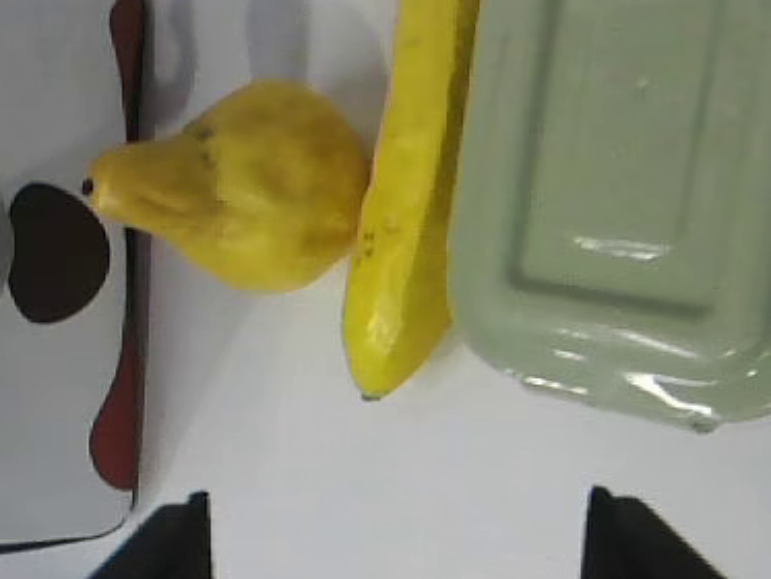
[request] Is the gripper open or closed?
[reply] The gripper is open, with its two dark tips well apart.
[request] left/right distance from the fingertips to the pear at x=242, y=180
Roughly is fine. Reply in plain English.
[reply] Best guess: 4 centimetres to the left.
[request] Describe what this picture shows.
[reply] A yellow pear and a long yellow fruit that looks like a banana lie on a white surface between a pale green plastic container and a white item with dark printed shapes, with dark gripper tips at the bottom edge.
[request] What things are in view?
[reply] A yellow pear, a banana-like yellow fruit, a pale green container, a white item with black and dark red shapes, and the gripper's tips.
